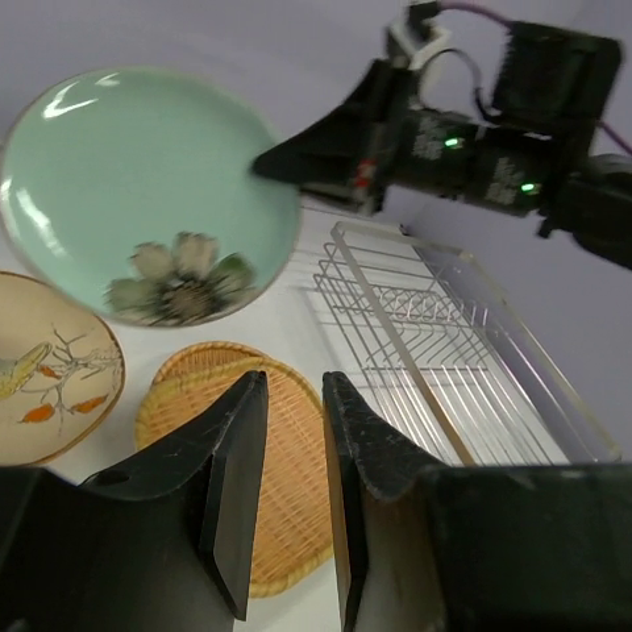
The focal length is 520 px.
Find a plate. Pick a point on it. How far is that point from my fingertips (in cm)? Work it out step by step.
Where the fingertips would meet: pixel (292, 379), depth ≈ 14.9 cm
Plate: pixel (134, 204), depth ≈ 34.1 cm
Ahead = object depth − fingertip depth = 34.1 − 14.9 = 19.2 cm
Right of the fingertips ≈ -11.2 cm
Down from the fingertips ≈ -9.5 cm
Distance = √(ahead² + right² + down²) = √(19.2² + (-11.2)² + (-9.5)²) = 24.2 cm
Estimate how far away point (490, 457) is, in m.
0.712
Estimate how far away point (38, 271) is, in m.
0.307
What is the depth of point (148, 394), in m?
0.437
